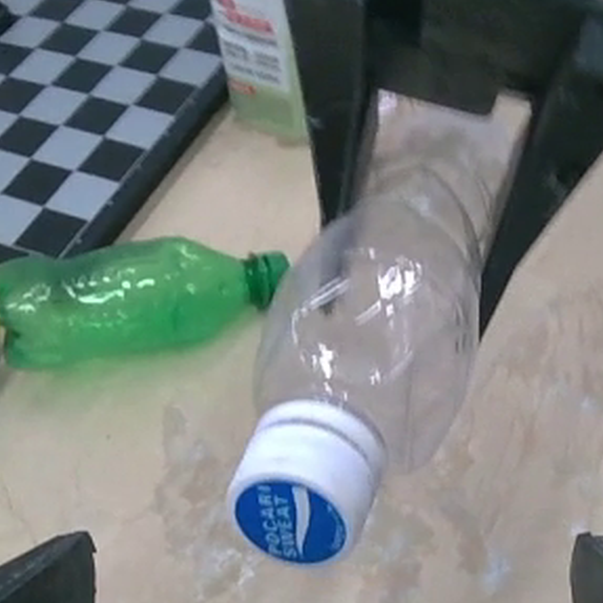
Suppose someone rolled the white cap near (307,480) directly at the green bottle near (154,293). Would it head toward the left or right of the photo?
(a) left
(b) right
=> a
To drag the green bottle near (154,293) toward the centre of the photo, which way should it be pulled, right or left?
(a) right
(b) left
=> a
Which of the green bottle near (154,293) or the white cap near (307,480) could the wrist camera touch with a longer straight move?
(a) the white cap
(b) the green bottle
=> b
